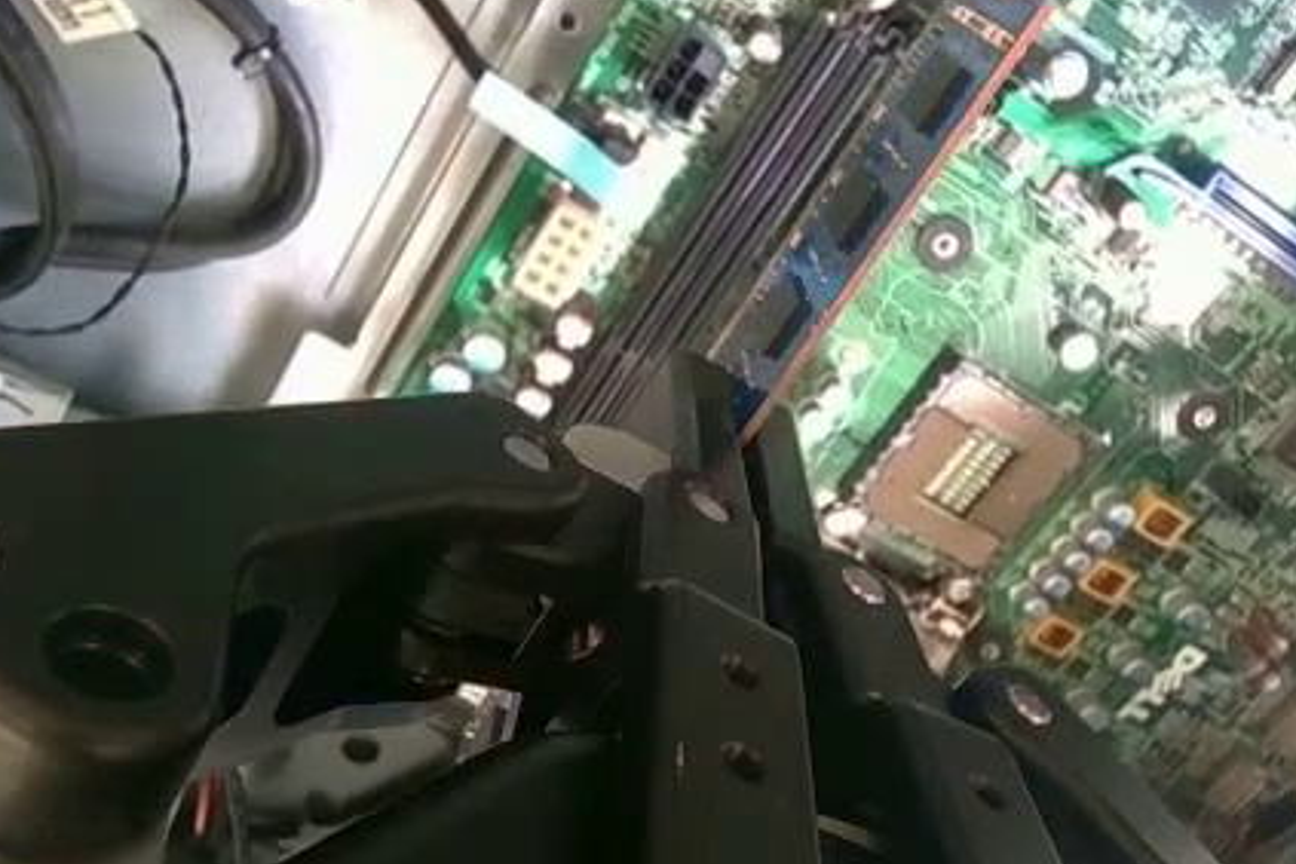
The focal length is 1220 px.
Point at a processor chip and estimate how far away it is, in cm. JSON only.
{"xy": [981, 458], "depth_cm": 27.2}
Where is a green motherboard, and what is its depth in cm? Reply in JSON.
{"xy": [1227, 378], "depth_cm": 26.6}
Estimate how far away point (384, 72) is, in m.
0.239
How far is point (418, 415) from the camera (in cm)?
10.7
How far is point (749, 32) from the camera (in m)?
0.224
